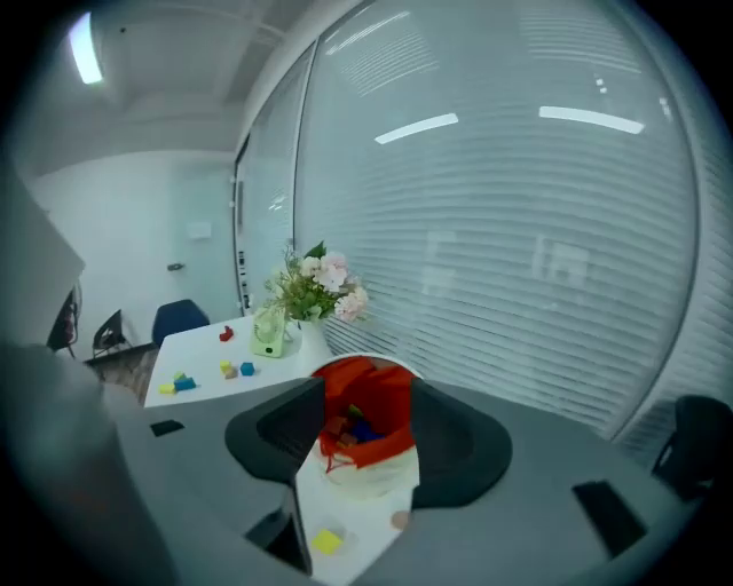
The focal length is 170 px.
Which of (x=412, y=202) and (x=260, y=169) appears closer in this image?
(x=412, y=202)

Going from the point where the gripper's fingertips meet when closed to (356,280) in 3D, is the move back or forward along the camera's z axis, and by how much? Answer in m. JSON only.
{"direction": "forward", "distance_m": 0.206}

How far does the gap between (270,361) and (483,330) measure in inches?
23.69

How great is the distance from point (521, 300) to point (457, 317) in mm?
124

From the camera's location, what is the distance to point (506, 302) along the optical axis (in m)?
0.249

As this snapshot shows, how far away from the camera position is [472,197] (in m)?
0.252

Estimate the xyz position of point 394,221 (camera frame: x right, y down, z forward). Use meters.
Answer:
(0.060, -0.163, 0.373)

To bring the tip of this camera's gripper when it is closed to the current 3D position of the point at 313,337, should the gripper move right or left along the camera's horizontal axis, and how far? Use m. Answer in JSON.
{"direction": "left", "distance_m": 0.119}

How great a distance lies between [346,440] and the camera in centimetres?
26.2

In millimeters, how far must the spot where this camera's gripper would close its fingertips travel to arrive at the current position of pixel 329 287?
211

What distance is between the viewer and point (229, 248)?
1862 millimetres

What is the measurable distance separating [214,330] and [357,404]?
2.546 ft

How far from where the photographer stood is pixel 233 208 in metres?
1.766

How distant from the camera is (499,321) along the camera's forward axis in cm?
26.2

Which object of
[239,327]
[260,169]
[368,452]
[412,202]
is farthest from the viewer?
[260,169]

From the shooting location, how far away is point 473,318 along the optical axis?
0.298 meters

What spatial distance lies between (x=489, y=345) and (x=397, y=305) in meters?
0.221

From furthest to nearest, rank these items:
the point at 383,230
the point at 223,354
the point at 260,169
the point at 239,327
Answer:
the point at 260,169
the point at 239,327
the point at 223,354
the point at 383,230

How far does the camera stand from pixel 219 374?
405 mm

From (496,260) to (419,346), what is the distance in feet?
0.836

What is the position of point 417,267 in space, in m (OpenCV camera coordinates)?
(0.106, -0.056, 0.363)

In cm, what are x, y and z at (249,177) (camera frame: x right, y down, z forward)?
(-100.2, -97.2, 113.0)

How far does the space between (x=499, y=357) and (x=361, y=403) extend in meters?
0.277

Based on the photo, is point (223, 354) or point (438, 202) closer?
point (438, 202)

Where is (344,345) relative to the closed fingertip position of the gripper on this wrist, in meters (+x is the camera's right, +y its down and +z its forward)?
(-0.078, 0.133, 0.494)

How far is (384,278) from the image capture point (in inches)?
17.08

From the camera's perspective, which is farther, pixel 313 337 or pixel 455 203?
pixel 313 337
